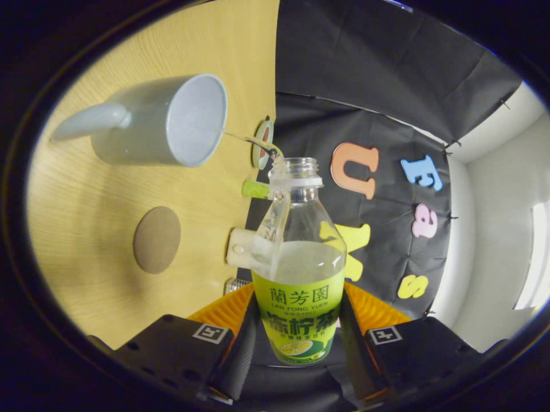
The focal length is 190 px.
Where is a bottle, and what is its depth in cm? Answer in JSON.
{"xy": [298, 246], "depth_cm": 9.3}
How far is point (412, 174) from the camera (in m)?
0.997
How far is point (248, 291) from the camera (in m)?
0.115
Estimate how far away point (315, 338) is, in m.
0.097
